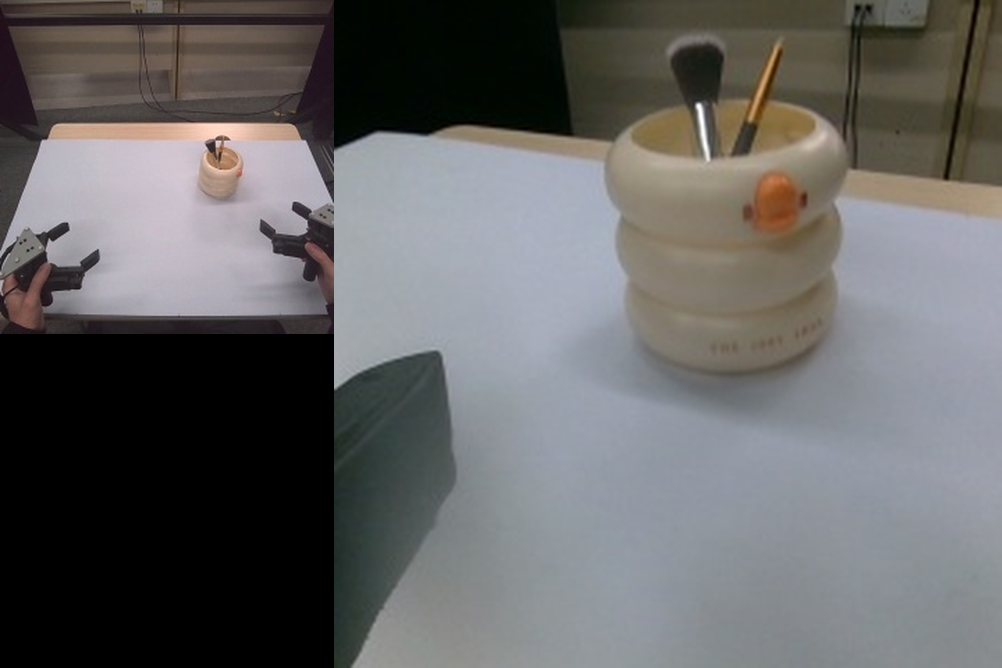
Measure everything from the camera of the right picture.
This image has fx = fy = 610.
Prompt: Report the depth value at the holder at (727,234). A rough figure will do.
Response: Approx. 23 centimetres

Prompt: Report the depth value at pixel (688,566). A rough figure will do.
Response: Approx. 20 centimetres

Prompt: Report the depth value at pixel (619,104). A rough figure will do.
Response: Approx. 179 centimetres

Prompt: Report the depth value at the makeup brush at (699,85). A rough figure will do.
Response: Approx. 27 centimetres

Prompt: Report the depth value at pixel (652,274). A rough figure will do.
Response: Approx. 26 centimetres

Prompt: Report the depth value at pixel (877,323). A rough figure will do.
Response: Approx. 30 centimetres

